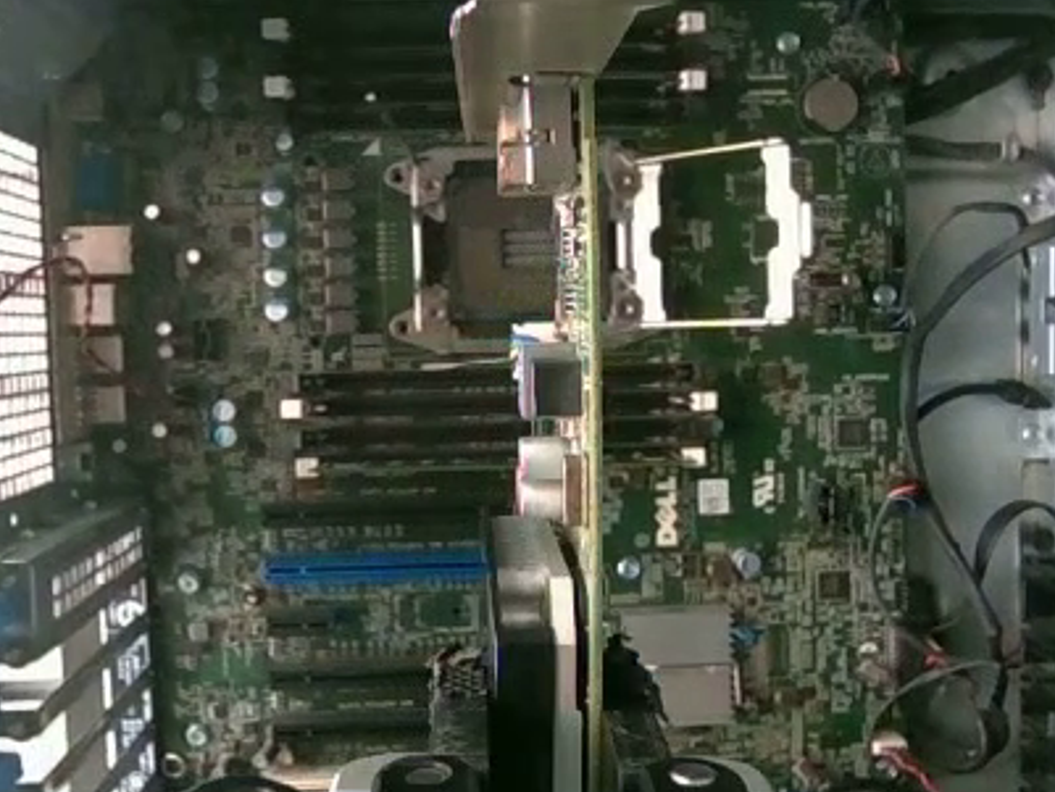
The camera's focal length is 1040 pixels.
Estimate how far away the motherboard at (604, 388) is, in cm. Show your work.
Physical size ≈ 29.5 cm
Edge pixels: (91, 394), (893, 385)
Size in the image = √((893 - 91)² + (394 - 385)²) = 802 px
Depth = focal length × physical size / size in the image = 1040 × 29.5 / 802 = 38.3 cm
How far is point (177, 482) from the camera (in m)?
0.386
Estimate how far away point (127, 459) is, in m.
0.379
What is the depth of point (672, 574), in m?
0.393
